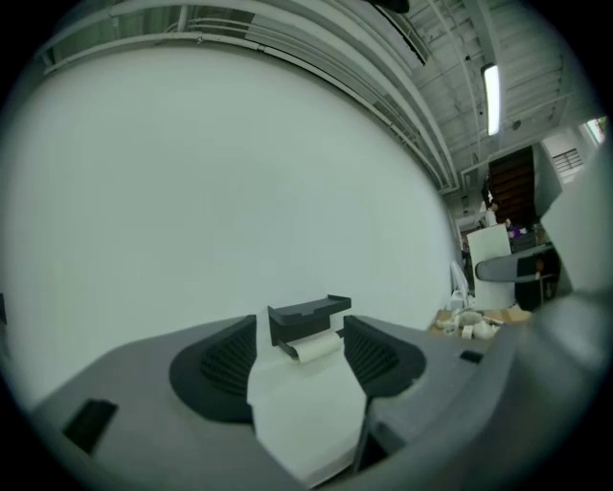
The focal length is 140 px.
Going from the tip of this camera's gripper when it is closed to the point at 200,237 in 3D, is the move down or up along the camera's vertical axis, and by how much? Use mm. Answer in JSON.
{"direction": "up", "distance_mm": 71}

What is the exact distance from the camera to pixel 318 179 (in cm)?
46.4

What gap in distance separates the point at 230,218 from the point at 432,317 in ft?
4.61

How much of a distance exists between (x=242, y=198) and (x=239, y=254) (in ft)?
0.44

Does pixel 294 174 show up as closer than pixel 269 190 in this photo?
No

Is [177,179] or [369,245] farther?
[369,245]

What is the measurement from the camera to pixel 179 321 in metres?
0.20

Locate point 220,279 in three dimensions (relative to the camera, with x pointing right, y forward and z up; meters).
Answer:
(-0.172, 0.264, -0.068)

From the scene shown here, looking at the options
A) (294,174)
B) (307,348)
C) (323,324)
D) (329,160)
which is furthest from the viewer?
(329,160)

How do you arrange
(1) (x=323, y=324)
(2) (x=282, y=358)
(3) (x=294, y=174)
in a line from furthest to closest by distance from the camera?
1. (3) (x=294, y=174)
2. (1) (x=323, y=324)
3. (2) (x=282, y=358)

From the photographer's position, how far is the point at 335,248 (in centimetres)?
43.5

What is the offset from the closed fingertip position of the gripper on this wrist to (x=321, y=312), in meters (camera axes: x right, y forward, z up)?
(0.021, 0.153, -0.074)

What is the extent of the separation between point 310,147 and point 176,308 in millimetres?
625

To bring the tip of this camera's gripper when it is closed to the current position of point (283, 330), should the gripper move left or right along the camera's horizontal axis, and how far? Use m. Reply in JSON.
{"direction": "left", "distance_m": 0.058}

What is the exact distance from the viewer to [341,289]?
1.361 ft

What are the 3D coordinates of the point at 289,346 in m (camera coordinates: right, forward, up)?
(-0.030, 0.236, -0.188)

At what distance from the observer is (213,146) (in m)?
0.30

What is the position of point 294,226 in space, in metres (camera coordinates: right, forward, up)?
(-0.031, 0.377, 0.050)

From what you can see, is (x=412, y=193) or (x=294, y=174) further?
(x=412, y=193)

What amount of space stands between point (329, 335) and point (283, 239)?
0.24m

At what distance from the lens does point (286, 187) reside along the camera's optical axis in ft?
1.28

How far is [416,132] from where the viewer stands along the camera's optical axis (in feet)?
3.97

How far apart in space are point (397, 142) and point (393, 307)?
1.76m

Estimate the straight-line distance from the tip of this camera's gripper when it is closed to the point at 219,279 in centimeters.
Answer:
23.8

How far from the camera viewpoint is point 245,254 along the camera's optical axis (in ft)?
0.98

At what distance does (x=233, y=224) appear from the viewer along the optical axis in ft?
0.98

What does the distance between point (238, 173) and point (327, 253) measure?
0.33m
